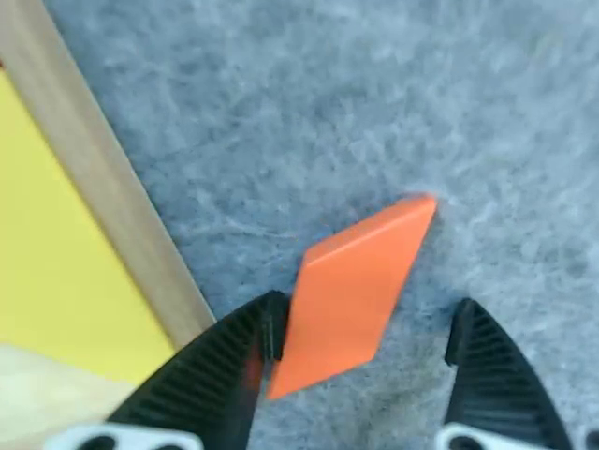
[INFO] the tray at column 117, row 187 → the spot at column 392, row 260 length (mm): 65
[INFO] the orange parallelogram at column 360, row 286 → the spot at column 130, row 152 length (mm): 63
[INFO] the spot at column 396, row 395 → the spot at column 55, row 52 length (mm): 125
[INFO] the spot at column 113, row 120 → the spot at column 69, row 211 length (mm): 23
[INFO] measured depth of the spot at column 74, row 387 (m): 0.13
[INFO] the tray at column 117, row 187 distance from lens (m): 0.09
